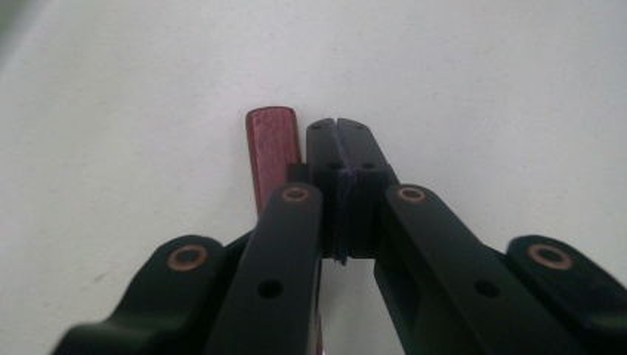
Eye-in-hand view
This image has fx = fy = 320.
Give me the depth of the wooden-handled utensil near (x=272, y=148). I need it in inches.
3.7 inches.
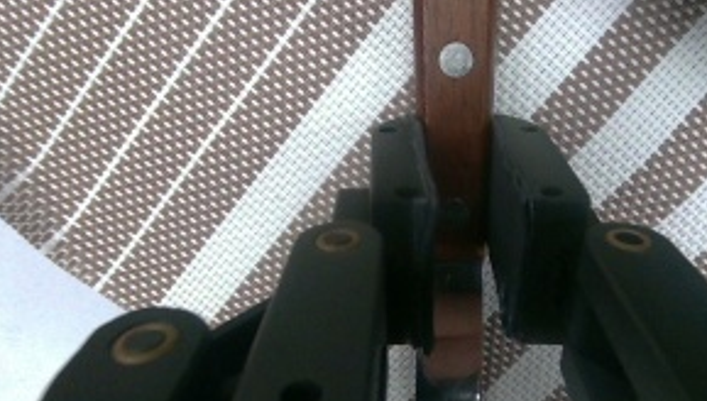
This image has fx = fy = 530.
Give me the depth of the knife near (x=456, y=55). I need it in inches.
3.4 inches.
